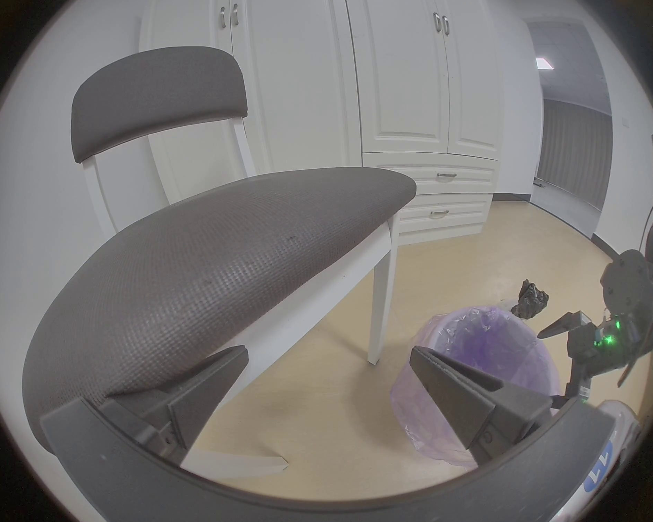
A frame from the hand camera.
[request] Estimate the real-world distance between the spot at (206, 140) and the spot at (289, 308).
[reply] I'd say 70 cm.
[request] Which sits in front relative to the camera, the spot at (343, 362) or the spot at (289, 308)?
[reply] That would be the spot at (289, 308).
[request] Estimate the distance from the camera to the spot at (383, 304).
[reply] 29 cm or so.
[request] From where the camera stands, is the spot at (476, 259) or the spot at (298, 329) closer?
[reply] The spot at (298, 329) is nearer the lens.
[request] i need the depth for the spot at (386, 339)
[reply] Estimated at 48 cm.
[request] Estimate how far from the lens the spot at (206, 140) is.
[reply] About 48 cm from the camera.
